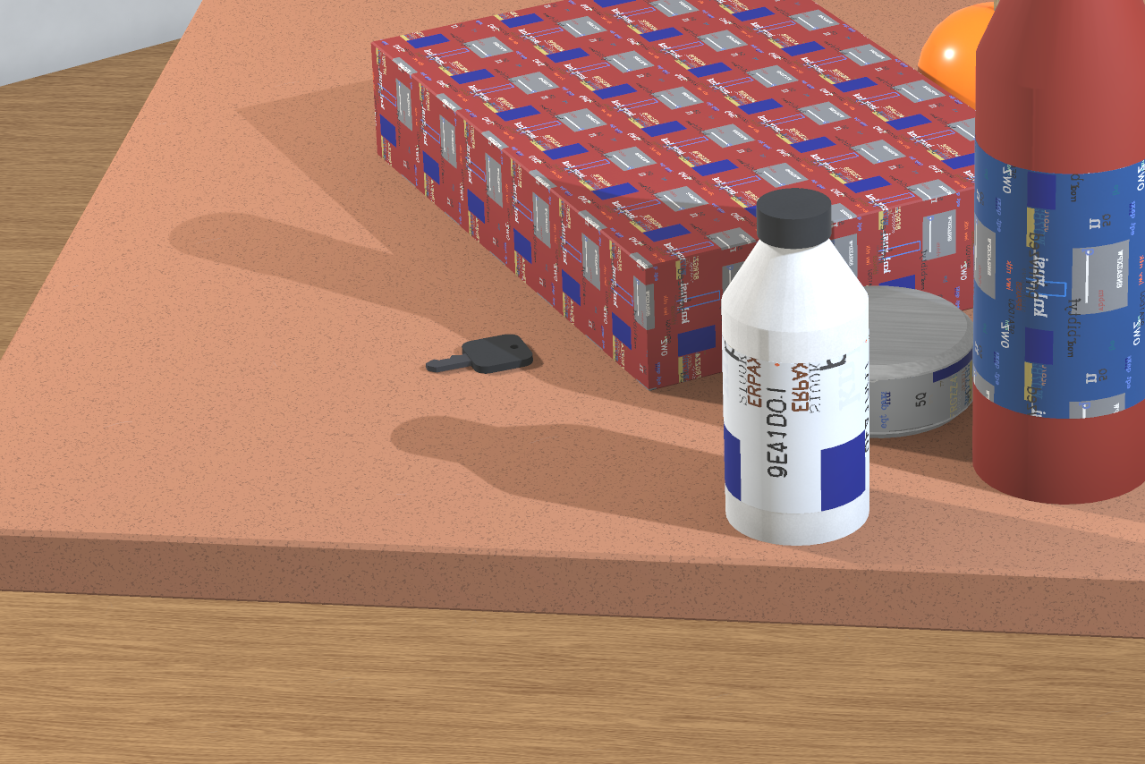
what's the real distance the box at 675,157 to the key at 487,355
Write numbers in words.
=> Thirteen centimetres.
what's the real distance the bottle at 795,380 to pixel 841,377
Write numbers in words.
=> Two centimetres.
what's the real distance pixel 1066,241 to pixel 878,387
Write numbers in words.
=> Thirteen centimetres.
what's the real distance pixel 299,13 to pixel 691,185
Write numbers in words.
=> Forty-two centimetres.
what's the real distance pixel 1082,230 to pixel 823,327
Write numbers in words.
=> Eleven centimetres.
